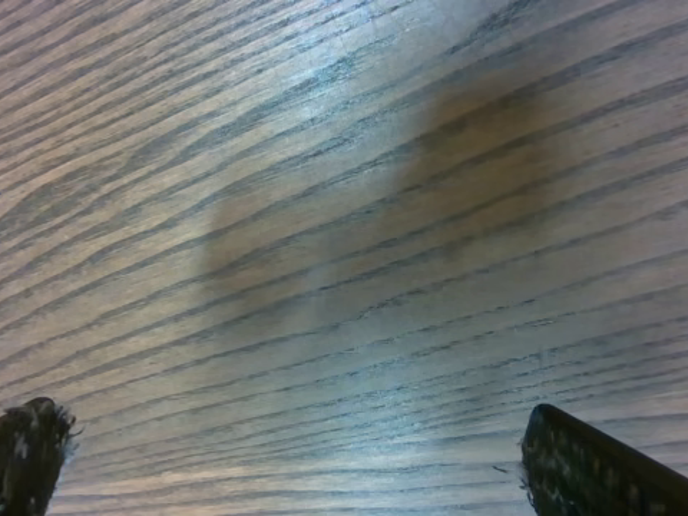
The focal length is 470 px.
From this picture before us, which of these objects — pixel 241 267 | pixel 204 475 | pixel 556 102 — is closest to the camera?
pixel 556 102

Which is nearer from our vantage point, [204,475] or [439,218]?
[439,218]

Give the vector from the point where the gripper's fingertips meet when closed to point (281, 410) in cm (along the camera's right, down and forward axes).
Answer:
(-1.3, 1.9, 6.7)

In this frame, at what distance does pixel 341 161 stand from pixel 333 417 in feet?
0.284

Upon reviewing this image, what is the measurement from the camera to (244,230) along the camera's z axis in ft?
0.463

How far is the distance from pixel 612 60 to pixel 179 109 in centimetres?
11.3

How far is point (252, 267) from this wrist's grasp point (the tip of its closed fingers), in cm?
6.2

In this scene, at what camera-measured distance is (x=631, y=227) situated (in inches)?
5.01

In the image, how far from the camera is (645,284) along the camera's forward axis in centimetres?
13.2

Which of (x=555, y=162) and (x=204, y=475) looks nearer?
(x=555, y=162)

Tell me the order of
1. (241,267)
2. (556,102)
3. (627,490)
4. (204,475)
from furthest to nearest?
(204,475) → (241,267) → (556,102) → (627,490)

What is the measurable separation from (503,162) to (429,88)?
0.028 meters

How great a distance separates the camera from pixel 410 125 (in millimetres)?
126

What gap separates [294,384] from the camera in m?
0.157

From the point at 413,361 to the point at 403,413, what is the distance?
2.0 cm

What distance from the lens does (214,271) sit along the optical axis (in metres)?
0.147

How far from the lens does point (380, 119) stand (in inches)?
4.97

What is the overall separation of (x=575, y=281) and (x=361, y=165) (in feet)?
0.220

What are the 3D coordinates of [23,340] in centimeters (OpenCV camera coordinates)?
(-12.4, 3.2, 16.8)

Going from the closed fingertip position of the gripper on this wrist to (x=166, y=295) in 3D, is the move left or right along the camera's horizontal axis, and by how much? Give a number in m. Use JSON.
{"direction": "left", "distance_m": 0.051}

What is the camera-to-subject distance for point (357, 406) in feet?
0.514

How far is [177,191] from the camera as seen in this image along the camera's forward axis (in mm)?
140

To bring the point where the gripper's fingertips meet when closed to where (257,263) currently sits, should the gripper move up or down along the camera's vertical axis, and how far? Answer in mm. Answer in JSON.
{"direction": "up", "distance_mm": 33}

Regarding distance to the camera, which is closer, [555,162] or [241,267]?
[555,162]

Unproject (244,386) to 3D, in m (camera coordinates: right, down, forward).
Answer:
(-0.035, 0.045, 0.160)

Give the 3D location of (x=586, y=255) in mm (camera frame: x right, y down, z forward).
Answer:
(65, -1, 131)

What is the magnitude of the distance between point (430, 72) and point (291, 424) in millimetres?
121
